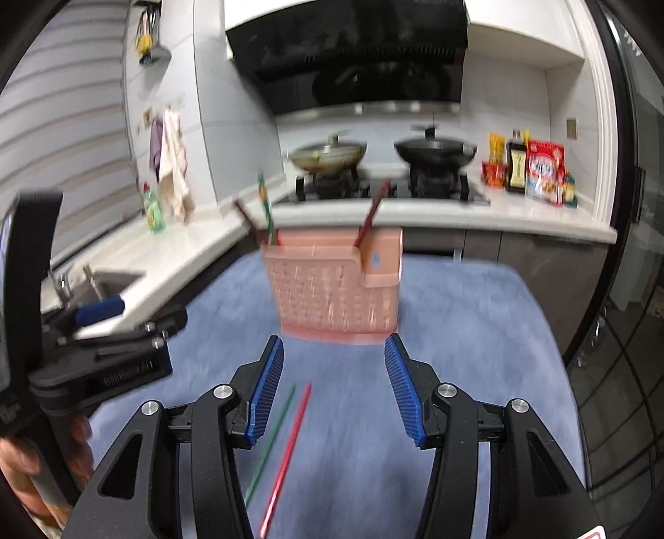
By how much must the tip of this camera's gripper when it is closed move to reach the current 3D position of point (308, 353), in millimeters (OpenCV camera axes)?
(-37, 72, 233)

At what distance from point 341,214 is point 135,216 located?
0.93 m

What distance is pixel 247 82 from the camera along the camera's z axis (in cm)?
85.9

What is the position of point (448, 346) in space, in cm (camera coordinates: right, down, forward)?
(16.7, 9.8, 34.0)

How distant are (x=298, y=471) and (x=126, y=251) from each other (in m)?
0.99

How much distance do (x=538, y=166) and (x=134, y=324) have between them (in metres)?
1.37

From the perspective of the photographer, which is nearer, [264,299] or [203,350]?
[203,350]

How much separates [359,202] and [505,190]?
0.67 meters

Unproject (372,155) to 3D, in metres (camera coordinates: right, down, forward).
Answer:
(0.192, -0.605, 1.153)

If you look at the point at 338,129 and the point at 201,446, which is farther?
the point at 338,129

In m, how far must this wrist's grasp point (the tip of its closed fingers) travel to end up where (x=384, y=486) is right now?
0.19

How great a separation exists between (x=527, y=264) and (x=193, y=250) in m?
1.01

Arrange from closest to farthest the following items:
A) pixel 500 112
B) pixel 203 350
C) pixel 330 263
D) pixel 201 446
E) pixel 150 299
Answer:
pixel 201 446
pixel 330 263
pixel 203 350
pixel 150 299
pixel 500 112

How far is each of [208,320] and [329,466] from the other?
34.7cm

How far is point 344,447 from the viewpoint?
235mm

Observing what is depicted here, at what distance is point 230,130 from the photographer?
0.83 m

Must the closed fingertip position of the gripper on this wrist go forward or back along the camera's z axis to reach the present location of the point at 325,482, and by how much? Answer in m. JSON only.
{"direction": "forward", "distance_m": 0.071}

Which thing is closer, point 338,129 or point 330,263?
point 330,263

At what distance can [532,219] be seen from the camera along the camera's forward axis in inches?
22.79

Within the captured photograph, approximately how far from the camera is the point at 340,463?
0.718 ft

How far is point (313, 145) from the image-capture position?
90.7 centimetres

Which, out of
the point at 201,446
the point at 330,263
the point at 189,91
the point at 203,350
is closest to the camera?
the point at 201,446

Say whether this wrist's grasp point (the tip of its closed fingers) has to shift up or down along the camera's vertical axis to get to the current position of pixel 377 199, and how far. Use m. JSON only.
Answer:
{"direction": "up", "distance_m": 0.138}

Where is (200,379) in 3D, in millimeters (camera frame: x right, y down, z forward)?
(-198, 150, 325)

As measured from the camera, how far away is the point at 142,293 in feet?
1.48

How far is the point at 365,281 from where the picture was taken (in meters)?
0.32

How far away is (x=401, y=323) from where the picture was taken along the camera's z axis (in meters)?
0.40
